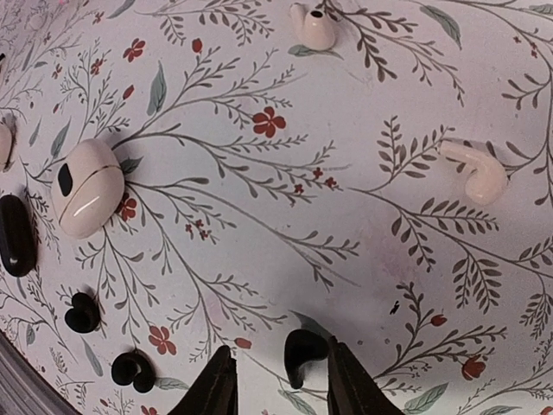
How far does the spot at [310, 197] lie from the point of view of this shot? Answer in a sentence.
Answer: From the lens, the spot at [310, 197] is about 11.8 cm away.
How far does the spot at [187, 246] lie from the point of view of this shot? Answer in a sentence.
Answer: From the lens, the spot at [187, 246] is about 13.3 cm away.
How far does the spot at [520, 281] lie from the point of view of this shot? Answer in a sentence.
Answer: From the lens, the spot at [520, 281] is about 9.3 cm away.
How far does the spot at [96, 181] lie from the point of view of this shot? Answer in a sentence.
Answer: From the lens, the spot at [96, 181] is about 12.6 cm away.
